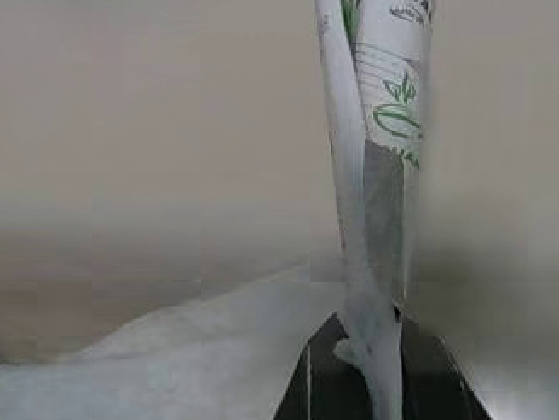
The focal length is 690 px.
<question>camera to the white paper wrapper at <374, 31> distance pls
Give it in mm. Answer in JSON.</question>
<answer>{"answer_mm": 102}</answer>
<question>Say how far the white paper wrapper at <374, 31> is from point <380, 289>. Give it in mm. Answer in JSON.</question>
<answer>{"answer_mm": 42}</answer>
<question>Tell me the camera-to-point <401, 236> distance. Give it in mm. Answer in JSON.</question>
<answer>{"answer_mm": 83}</answer>
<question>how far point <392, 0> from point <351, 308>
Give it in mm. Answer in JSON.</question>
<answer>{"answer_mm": 51}</answer>
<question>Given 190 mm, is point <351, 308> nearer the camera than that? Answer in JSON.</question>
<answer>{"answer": true}</answer>
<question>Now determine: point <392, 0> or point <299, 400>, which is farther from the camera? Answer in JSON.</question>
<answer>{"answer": "point <392, 0>"}</answer>
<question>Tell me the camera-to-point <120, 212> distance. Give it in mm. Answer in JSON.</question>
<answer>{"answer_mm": 281}</answer>
